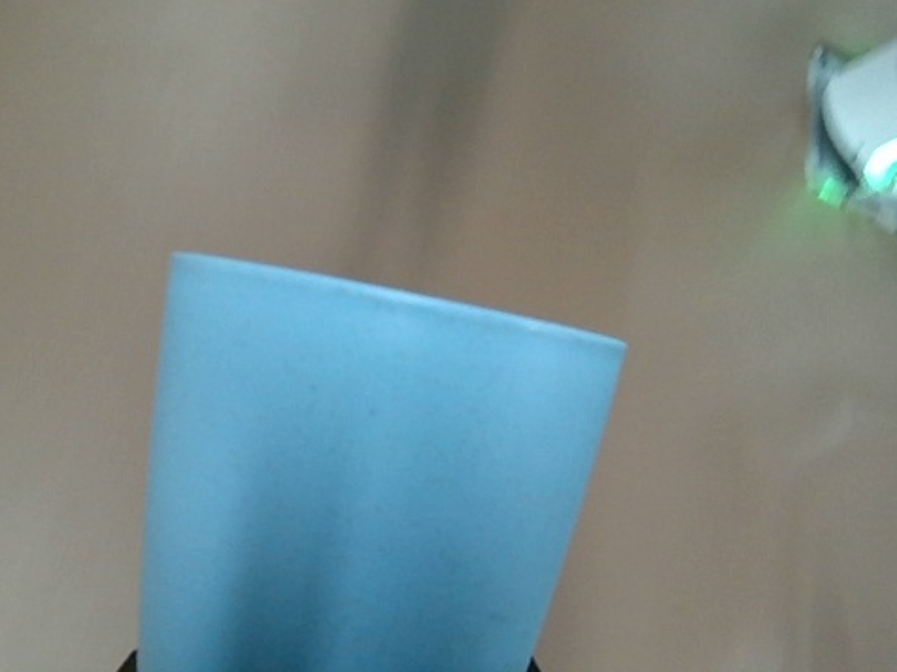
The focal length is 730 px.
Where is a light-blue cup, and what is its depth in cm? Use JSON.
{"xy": [374, 452], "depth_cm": 9.2}
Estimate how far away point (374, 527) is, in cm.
9.6
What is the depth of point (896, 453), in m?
0.694
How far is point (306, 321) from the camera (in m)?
0.088
